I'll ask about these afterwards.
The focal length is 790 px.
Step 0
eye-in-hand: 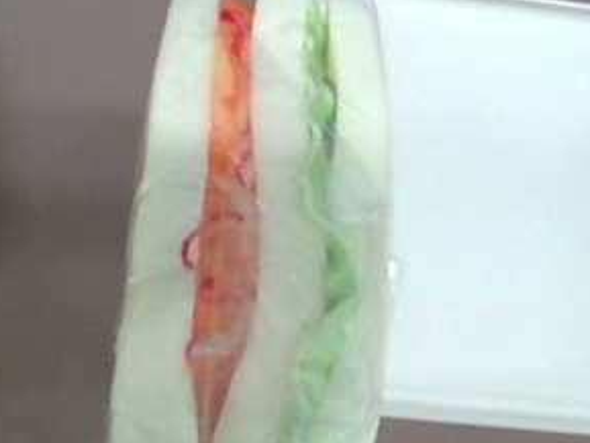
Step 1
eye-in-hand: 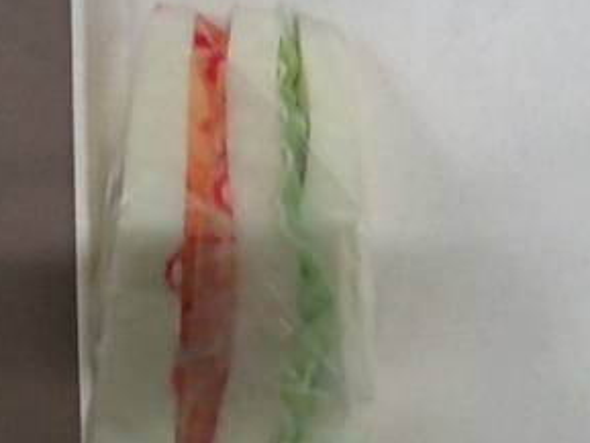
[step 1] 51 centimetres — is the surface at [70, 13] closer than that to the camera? Yes
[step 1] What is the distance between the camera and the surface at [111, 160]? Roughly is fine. 21 centimetres
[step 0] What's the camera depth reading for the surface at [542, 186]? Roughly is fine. 47 centimetres
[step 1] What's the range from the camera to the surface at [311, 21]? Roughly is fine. 18 centimetres
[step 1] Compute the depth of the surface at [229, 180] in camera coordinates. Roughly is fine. 13 centimetres
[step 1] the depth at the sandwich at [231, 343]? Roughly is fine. 12 centimetres
